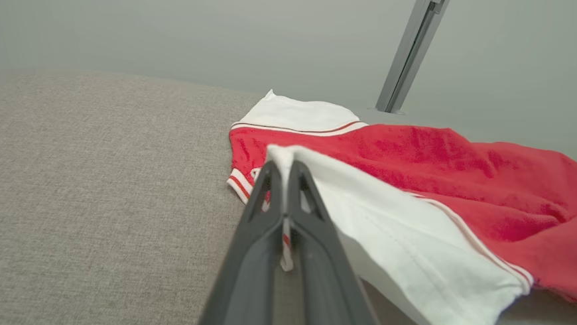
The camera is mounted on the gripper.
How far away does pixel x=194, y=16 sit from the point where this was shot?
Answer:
Maybe 635 mm.
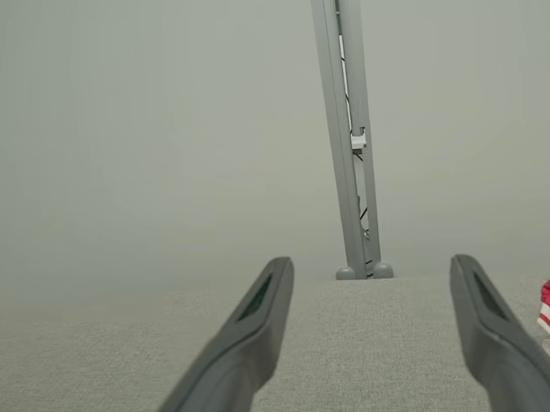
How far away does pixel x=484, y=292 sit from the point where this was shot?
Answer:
Maybe 83 mm.
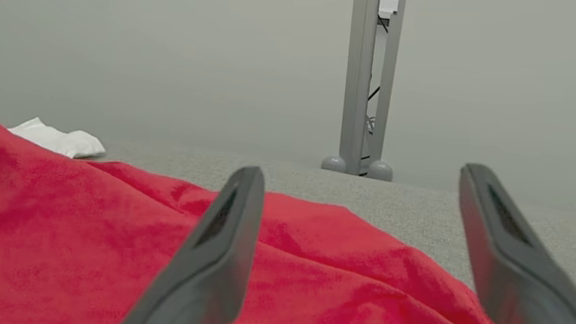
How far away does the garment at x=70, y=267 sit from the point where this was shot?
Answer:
Maybe 313 mm.
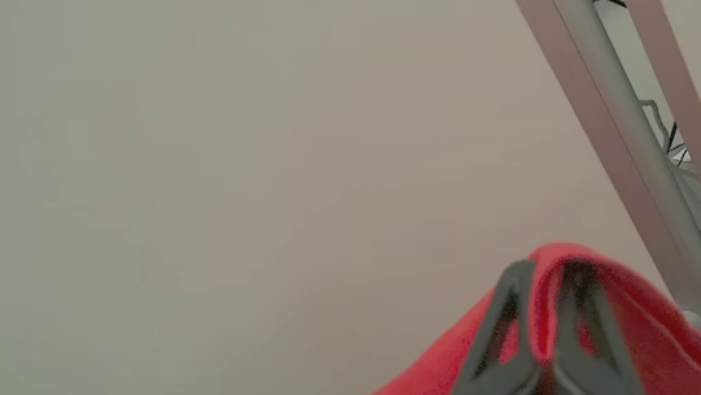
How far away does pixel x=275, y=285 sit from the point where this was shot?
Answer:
Maybe 559 mm.
